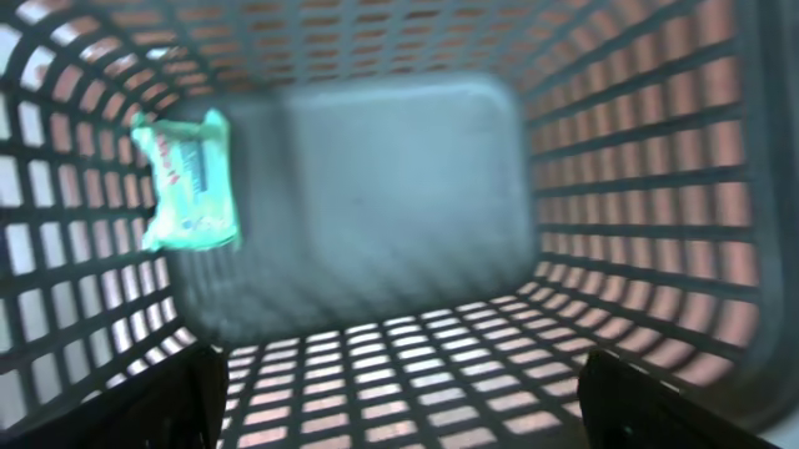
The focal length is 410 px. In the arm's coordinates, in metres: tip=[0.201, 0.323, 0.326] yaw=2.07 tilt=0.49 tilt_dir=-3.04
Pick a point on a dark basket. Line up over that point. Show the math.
Dark basket: at (624, 162)
Where the gripper would land: (336, 257)
Error right in the picture ~ 0.203 m
Error up in the picture ~ 0.080 m
Picture right, in the arm's axes = (cos(yaw), sin(yaw)) = (cos(2.07), sin(2.07)) = (-0.479, 0.878)
Picture up, in the arm's axes = (-sin(yaw), cos(yaw)) = (-0.878, -0.479)
Move = error right * picture right + error up * picture up = 0.203 * (-0.479, 0.878) + 0.080 * (-0.878, -0.479) = (-0.167, 0.140) m
New position = tip + move = (0.201, 0.323) + (-0.167, 0.140) = (0.034, 0.463) m
Distance to move = sqrt((-0.167)**2 + 0.140**2) = 0.218 m
Lined up to begin with (within 0.02 m)? 0.218 >= 0.02, so no
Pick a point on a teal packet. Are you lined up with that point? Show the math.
Teal packet: at (187, 181)
Where the gripper would land: (336, 257)
Error right in the picture ~ -0.120 m
Error up in the picture ~ 0.066 m
Picture right, in the arm's axes = (cos(yaw), sin(yaw)) = (cos(2.07), sin(2.07)) = (-0.479, 0.878)
Picture up, in the arm's axes = (-sin(yaw), cos(yaw)) = (-0.878, -0.479)
Move = error right * picture right + error up * picture up = -0.120 * (-0.479, 0.878) + 0.066 * (-0.878, -0.479) = (0.000, -0.137) m
New position = tip + move = (0.201, 0.323) + (0.000, -0.137) = (0.201, 0.186) m
Distance to move = sqrt(0.000**2 + (-0.137)**2) = 0.137 m
Lined up (within 0.02 m)? 0.137 >= 0.02, so no
